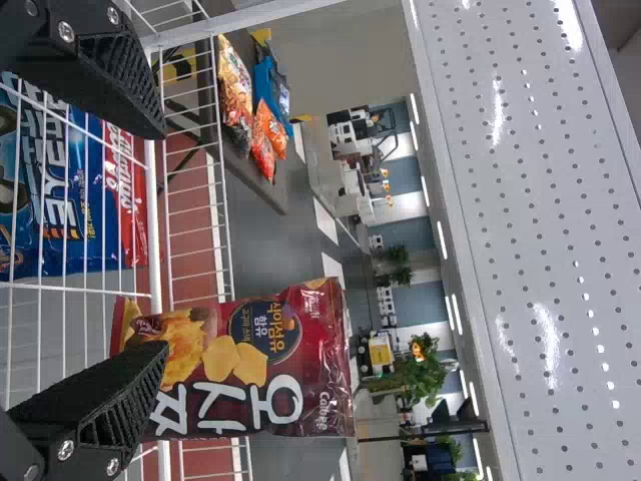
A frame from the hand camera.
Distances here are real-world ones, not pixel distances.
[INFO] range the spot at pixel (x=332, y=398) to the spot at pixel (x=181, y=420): 0.139 m
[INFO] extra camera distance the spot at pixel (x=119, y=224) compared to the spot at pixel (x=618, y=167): 0.075 m
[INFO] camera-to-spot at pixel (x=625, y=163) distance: 0.378 m
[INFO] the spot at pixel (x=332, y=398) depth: 0.380 m
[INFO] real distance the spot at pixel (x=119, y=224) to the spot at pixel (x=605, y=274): 0.508 m
